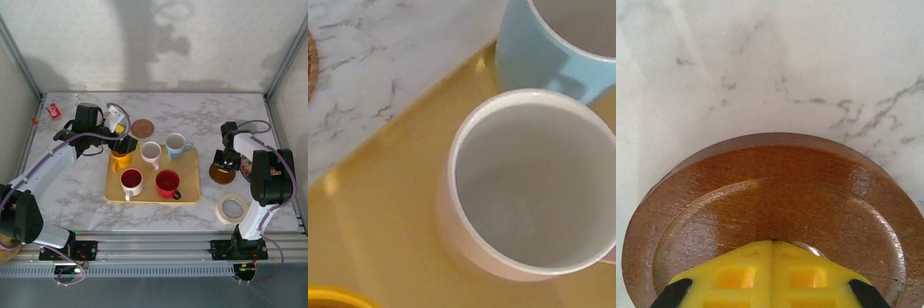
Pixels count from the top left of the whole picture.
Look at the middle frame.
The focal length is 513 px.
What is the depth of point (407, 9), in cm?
35.6
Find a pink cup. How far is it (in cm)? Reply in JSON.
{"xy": [537, 182], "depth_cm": 29.1}
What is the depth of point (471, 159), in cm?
26.7
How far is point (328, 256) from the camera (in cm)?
27.4
